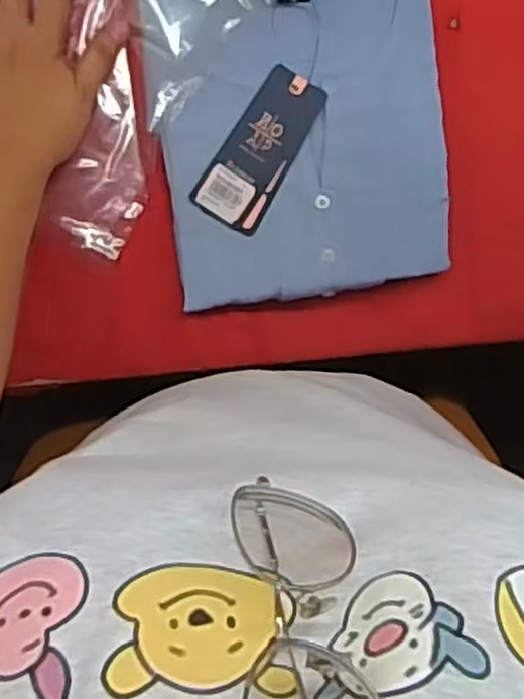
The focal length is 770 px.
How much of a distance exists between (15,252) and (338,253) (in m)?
0.229

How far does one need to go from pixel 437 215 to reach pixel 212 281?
17.8 cm

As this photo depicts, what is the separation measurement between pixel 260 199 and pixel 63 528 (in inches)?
13.38

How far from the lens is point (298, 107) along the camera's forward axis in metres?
0.549

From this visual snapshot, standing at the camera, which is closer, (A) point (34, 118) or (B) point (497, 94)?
(A) point (34, 118)

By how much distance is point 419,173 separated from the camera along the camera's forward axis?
0.559 meters

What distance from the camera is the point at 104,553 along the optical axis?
0.876ft

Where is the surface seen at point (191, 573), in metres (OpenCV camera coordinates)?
(-0.024, 0.075, 0.269)

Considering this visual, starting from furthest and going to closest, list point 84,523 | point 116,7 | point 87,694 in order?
point 116,7
point 84,523
point 87,694

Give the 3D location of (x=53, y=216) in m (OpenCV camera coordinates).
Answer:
(-0.156, -0.101, 0.571)

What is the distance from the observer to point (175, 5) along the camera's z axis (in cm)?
54.3

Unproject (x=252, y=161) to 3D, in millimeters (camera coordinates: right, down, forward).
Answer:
(-7, -140, 556)

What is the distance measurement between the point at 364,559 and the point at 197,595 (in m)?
0.061

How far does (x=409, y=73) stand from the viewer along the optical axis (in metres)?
0.548

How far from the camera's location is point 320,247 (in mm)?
563

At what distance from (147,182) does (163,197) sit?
16mm

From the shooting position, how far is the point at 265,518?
11.67 inches

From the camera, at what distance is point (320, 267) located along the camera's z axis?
56.6 centimetres

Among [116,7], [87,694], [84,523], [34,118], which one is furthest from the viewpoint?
[116,7]

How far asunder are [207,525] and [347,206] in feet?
1.086

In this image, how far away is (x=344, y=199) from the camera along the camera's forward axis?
558mm

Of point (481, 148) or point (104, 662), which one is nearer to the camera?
point (104, 662)
